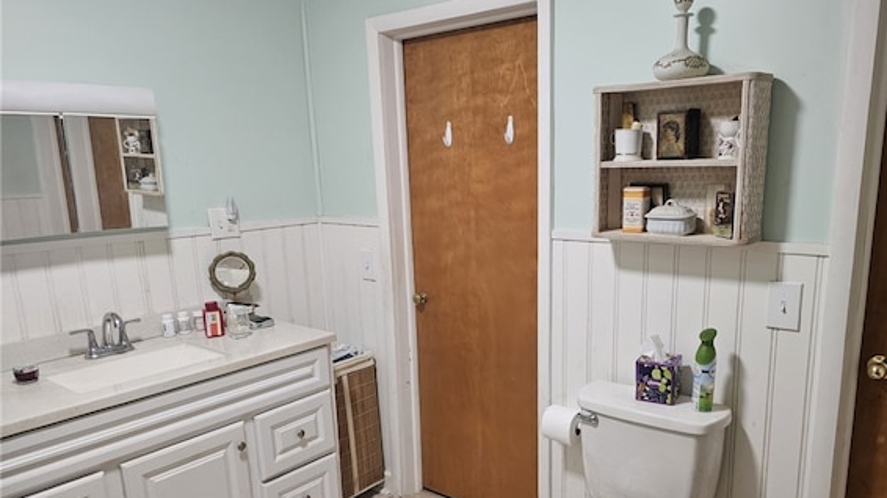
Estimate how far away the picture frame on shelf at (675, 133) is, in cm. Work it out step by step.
Edge pixels: (678, 109), (678, 159)
Physical size ≈ 13.8 cm
Size in pixels = 159 − 109 = 50 px
Focal length ≈ 650 px
Depth = focal length × physical size / size in pixels = 650 × 13.8 / 50 = 179.4 cm
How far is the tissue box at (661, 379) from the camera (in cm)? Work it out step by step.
Edge pixels: (667, 354), (667, 405)
Physical size ≈ 15.0 cm
Size in pixels = 405 − 354 = 51 px
Depth = focal length × physical size / size in pixels = 650 × 15.0 / 51 = 191.2 cm
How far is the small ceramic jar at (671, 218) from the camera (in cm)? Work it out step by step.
Edge pixels: (645, 218), (698, 218)
Physical size ≈ 14.5 cm
Size in pixels = 698 − 645 = 53 px
Depth = focal length × physical size / size in pixels = 650 × 14.5 / 53 = 177.8 cm
